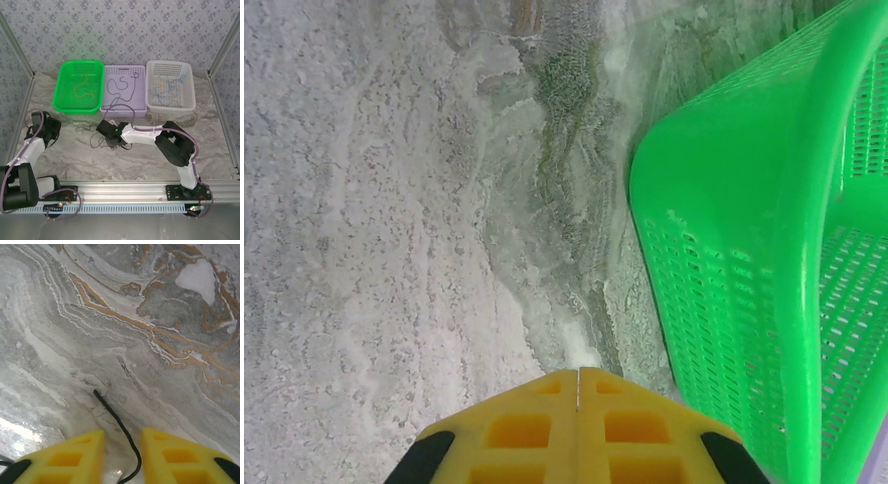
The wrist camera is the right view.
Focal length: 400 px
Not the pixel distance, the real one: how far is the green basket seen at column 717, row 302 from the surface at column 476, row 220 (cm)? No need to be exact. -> 10 cm.
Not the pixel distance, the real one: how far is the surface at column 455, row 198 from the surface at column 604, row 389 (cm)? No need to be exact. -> 9 cm.
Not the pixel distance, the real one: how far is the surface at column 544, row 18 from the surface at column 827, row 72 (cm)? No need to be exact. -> 10 cm.
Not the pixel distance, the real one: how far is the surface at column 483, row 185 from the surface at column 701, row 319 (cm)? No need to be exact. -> 11 cm.
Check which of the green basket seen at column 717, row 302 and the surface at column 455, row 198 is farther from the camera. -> The green basket seen at column 717, row 302.
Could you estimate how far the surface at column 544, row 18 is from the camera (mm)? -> 149 mm.
